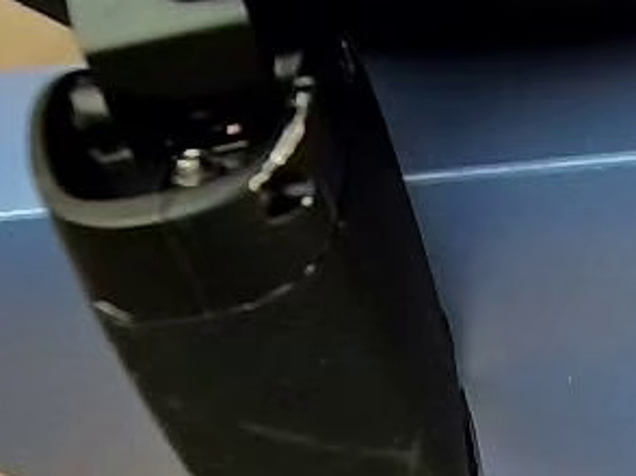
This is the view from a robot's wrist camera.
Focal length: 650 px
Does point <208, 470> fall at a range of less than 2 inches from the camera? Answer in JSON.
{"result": false}
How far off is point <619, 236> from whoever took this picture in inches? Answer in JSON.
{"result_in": 2.9}
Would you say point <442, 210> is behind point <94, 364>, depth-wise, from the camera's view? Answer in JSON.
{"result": false}
